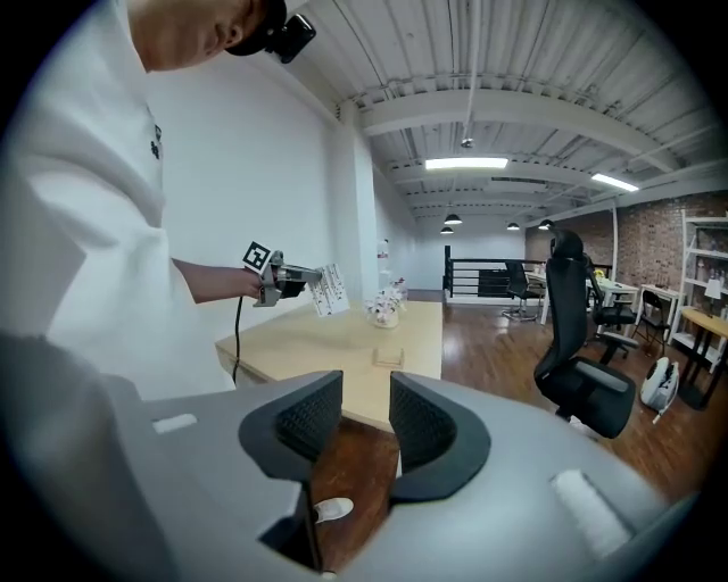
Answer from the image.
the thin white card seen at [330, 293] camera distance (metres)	0.428
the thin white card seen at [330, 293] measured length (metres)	0.123
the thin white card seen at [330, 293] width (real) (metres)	0.084
